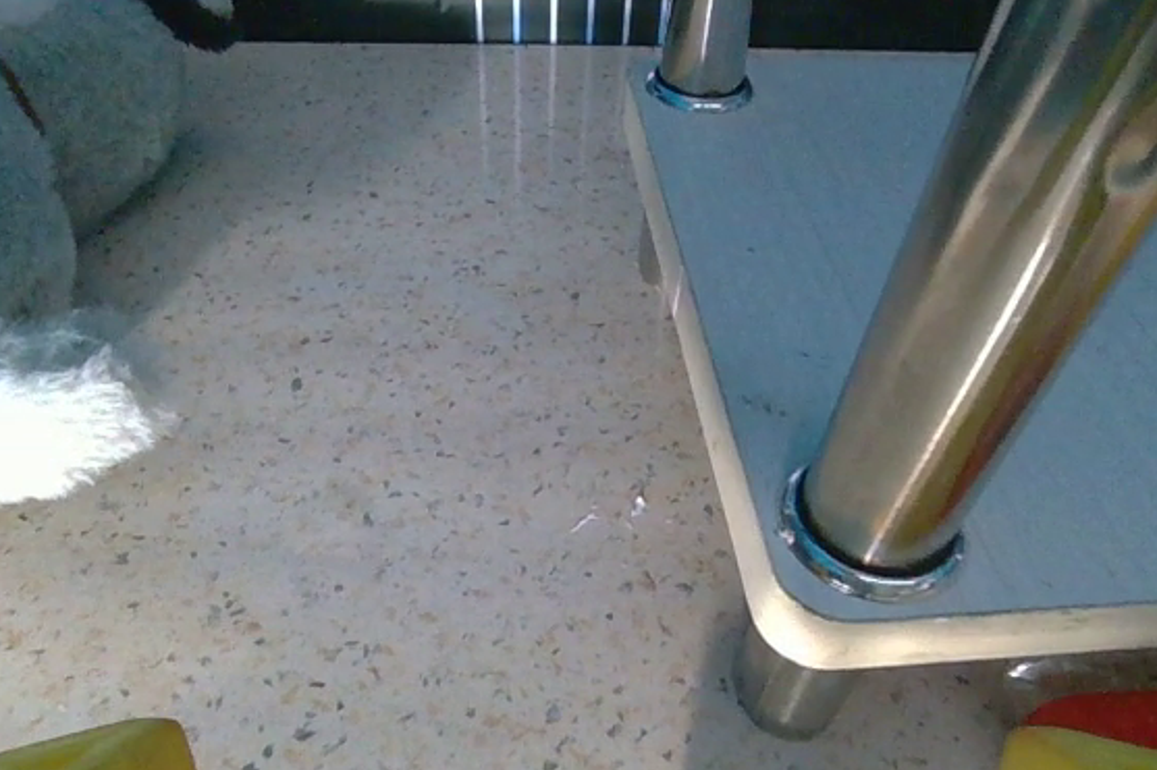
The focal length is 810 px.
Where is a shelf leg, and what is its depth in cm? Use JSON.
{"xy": [954, 328], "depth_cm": 9.9}
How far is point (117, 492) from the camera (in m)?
0.212
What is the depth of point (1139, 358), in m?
0.167
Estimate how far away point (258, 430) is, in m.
0.228
